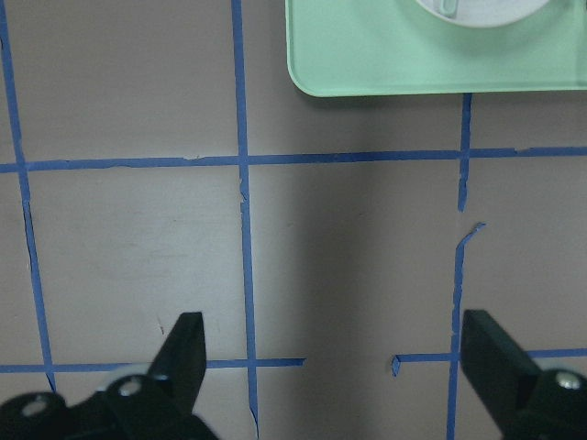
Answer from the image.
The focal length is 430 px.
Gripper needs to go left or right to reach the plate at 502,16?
right

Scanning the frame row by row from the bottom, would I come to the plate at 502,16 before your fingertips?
no

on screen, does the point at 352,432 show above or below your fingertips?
below

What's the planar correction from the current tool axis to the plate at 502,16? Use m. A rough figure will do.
right 0.19 metres, up 0.19 metres

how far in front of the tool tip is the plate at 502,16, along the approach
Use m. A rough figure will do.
about 0.33 metres

